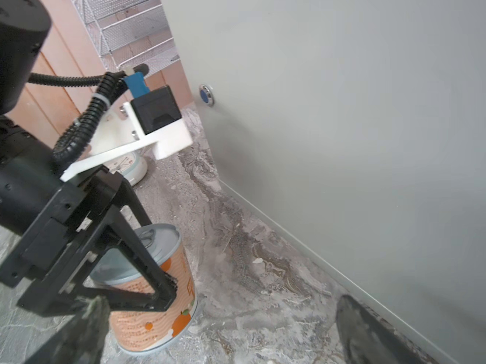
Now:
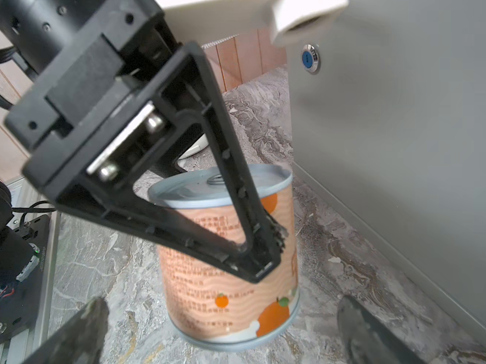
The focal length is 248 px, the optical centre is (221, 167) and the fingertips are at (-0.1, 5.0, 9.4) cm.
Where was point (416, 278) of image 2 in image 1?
[319, 263]
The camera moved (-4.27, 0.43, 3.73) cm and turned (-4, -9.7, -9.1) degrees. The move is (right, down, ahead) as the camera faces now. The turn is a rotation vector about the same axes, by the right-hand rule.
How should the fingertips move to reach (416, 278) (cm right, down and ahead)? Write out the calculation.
Same point in image 1: (319, 263)
Lens distortion: small
Without the rotation = (319, 263) rotated by (4, 9.7, 9.1) degrees = (351, 269)
Disparity in x = 351 - 416 = -65 px
Pixels from centre = 351 - 221 = 130 px
Depth = (focal length * move right - pixels from centre * move ahead) / disparity = (248 * (-4.27) - 130 * 3.73) / (-65) = (-1058.96 - 484.9) / (-65) = -1543.86 / (-65) = 23.8 cm
Right of the camera ~ 18.9 cm
Down from the camera ~ 10.0 cm
Offset = (right, down, depth) - fingertips = (18.9, 10.0, 23.8) - (-0.1, 5.0, 9.4) = (19.0, 5.0, 14.4) cm
Between the fingers? no
